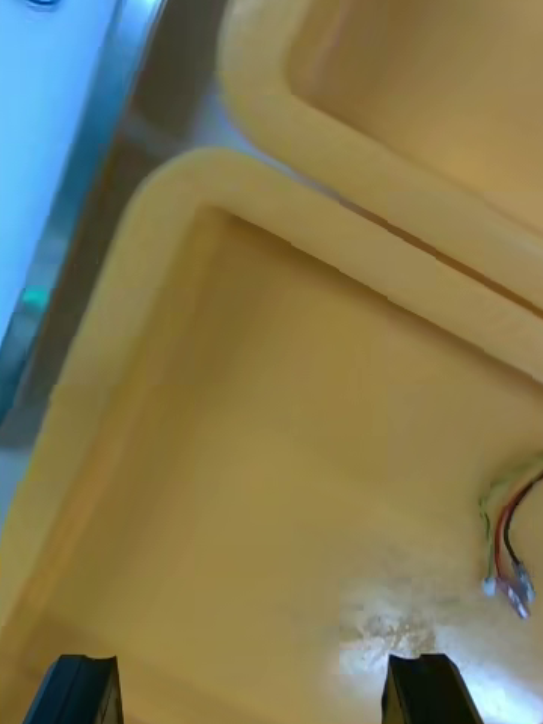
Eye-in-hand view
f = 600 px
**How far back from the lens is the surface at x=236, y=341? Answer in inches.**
9 in.

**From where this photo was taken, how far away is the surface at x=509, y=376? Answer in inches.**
9 in.

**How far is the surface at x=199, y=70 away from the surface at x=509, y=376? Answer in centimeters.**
16 cm.

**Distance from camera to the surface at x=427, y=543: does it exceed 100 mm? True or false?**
True.

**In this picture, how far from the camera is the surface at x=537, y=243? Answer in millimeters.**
157 mm.

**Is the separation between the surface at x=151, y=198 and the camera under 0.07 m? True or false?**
False.

